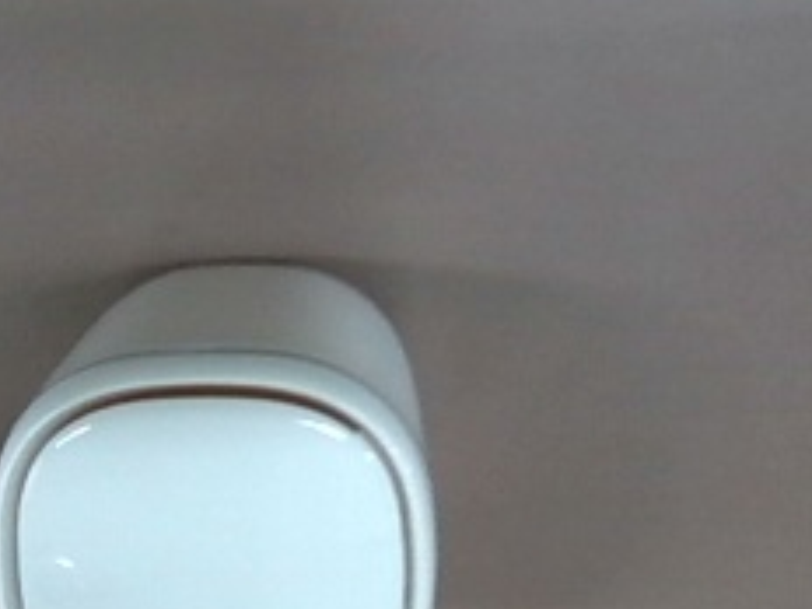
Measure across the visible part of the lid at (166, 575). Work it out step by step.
Real size ~ 11.6 cm
Endpoints: (15, 575), (411, 575)
Apparent size = 411 - 15 = 396 px
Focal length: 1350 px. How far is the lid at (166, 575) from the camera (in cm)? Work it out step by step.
Distance from the camera = focal length * real size / apparent size = 1350 * 11.6 / 396 = 39.5 cm
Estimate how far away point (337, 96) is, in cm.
50.2
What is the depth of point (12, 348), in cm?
52.4
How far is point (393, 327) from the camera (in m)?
0.524
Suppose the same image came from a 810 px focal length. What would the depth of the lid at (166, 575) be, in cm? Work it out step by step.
Distance from the camera = focal length * real size / apparent size = 810 * 11.6 / 396 = 23.7 cm
